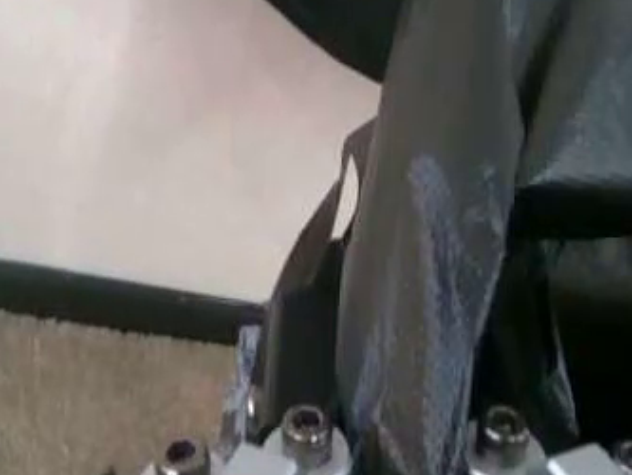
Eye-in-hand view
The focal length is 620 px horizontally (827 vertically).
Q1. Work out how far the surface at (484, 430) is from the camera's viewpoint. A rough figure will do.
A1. Roughly 9cm.

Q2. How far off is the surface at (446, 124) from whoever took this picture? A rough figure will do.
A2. 9cm or so.

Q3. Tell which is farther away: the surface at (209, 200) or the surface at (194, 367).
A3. The surface at (194, 367) is further away.

